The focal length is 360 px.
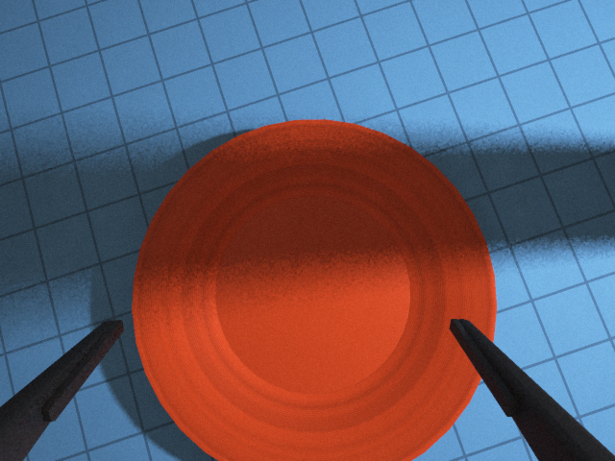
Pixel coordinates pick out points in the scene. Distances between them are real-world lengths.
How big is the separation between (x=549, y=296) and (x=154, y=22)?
0.36 metres

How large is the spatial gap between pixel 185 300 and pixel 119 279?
5.5 centimetres

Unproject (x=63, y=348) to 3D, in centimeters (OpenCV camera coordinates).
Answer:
(-17.2, 8.3, 25.3)

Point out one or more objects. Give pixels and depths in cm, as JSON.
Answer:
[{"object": "plate", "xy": [312, 297], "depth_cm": 24.9}]

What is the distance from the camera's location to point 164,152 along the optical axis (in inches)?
10.59

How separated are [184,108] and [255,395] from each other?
0.21 metres

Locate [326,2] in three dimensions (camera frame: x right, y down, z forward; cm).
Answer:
(1.5, -17.8, 28.0)

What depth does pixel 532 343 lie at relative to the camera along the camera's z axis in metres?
0.25

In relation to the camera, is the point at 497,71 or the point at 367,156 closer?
the point at 367,156

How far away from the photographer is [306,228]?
25.5 centimetres

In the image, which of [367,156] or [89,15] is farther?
[89,15]

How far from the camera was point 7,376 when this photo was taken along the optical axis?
0.827 feet

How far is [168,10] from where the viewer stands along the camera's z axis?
28.3cm

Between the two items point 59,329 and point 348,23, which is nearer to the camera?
point 59,329

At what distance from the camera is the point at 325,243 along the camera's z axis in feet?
0.83

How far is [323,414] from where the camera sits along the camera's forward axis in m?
0.24

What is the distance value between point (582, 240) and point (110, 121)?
35.6 centimetres

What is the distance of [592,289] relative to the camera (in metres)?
0.25
